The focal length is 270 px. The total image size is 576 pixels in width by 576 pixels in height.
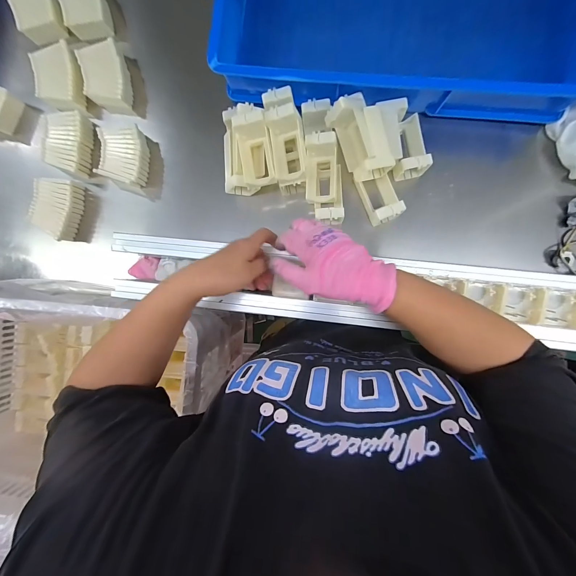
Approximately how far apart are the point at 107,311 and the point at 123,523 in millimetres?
320

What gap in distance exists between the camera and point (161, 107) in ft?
5.168

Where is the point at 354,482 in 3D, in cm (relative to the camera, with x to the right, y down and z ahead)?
(4.6, 13.5, 18.9)

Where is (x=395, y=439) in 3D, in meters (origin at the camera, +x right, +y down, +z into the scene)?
(0.082, 0.116, 0.208)

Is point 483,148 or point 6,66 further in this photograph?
point 6,66

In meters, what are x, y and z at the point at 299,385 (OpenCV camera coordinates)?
(0.010, 0.091, 0.255)

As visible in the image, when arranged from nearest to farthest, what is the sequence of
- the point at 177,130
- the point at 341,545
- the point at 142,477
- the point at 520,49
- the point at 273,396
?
the point at 341,545, the point at 142,477, the point at 273,396, the point at 520,49, the point at 177,130

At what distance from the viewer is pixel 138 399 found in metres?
0.275

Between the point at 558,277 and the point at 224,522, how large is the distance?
579 mm

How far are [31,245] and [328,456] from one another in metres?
1.475

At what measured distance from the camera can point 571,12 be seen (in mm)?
446

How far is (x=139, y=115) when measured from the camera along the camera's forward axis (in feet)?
1.879

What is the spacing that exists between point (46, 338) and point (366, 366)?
27.89 inches

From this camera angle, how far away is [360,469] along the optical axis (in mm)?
197

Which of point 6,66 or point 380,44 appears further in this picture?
point 6,66

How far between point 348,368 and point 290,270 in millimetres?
121

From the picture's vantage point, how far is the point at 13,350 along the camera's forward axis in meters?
0.656

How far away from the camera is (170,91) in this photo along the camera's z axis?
5.222 ft

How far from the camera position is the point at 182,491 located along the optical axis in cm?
18.5

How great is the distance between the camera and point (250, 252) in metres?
0.317

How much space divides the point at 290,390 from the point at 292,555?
0.110 metres

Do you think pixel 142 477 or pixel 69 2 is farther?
pixel 69 2

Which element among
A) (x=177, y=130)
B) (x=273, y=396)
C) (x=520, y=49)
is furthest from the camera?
(x=177, y=130)
